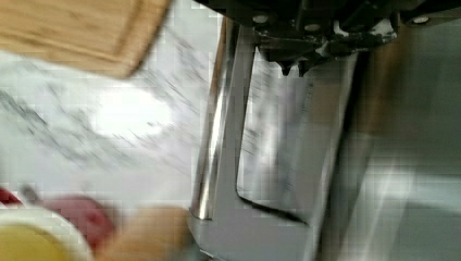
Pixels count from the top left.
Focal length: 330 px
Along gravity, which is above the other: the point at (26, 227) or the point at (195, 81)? point at (26, 227)
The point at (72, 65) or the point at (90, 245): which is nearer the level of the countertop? point at (72, 65)
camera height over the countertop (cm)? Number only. 36.1
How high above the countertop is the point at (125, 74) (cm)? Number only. 1.7
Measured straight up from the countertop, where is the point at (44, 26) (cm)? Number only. 2.0
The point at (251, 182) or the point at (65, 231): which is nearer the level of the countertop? point at (251, 182)
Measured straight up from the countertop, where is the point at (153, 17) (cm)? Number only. 1.8
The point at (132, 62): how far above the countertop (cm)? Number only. 1.9
